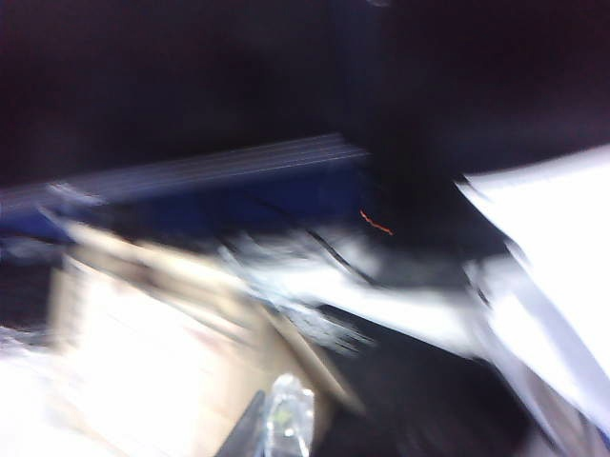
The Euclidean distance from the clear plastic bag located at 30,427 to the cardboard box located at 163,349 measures one hundred eighty-seven millimetres.
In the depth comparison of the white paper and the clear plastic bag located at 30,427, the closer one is the white paper.
